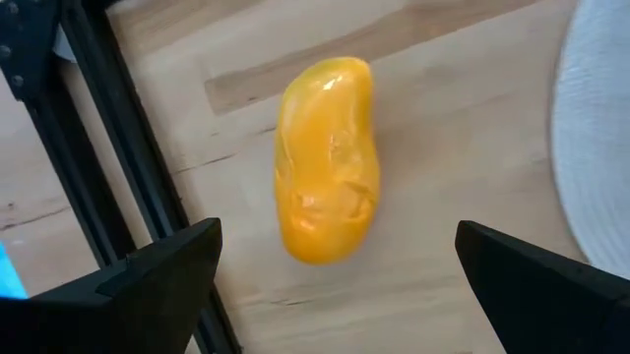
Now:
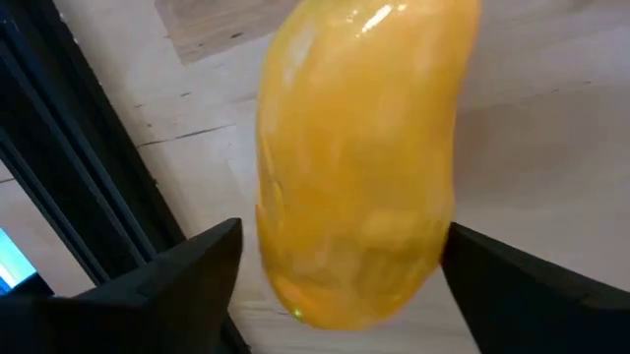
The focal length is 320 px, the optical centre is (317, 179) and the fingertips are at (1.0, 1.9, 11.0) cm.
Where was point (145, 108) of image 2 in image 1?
[183, 145]
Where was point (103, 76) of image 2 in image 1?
[158, 128]
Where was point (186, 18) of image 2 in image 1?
[222, 89]
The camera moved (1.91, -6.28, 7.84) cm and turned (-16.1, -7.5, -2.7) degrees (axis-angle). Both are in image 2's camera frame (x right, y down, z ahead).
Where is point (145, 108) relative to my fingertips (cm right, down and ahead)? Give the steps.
In image 1: (183, 145)
Lens distortion: small
Without the rotation = (183, 145) rotated by (16.1, 7.5, 2.7) degrees = (226, 47)
Disparity in x = 226 - 145 = 81 px
Pixels from centre = 226 - 317 = -91 px
Depth = (focal length × move right - pixels from centre × move ahead) / disparity = (320 × 1.91 - (-91) × 7.84) / 81 = (611.2 - (-713.44)) / 81 = 1324.64 / 81 = 16.4 cm
Right of the camera ≈ -9.0 cm
Down from the camera ≈ -3.7 cm
Offset = (right, down, depth) - fingertips = (-9.0, -3.7, 16.4) - (1.0, 1.9, 11.0) = (-10.0, -5.6, 5.4) cm
Between the fingers? no
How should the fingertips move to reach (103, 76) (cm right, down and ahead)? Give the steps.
In image 1: (158, 128)
Lens distortion: small
Without the rotation = (158, 128) rotated by (16.1, 7.5, 2.7) degrees = (201, 28)
Disparity in x = 201 - 103 = 98 px
Pixels from centre = 201 - 317 = -116 px
Depth = (focal length × move right - pixels from centre × move ahead) / disparity = (320 × 1.91 - (-116) × 7.84) / 98 = (611.2 - (-909.44)) / 98 = 1520.64 / 98 = 15.5 cm
Right of the camera ≈ -10.5 cm
Down from the camera ≈ -5.1 cm
Offset = (right, down, depth) - fingertips = (-10.5, -5.1, 15.5) - (1.0, 1.9, 11.0) = (-11.5, -7.0, 4.5) cm
Between the fingers? no
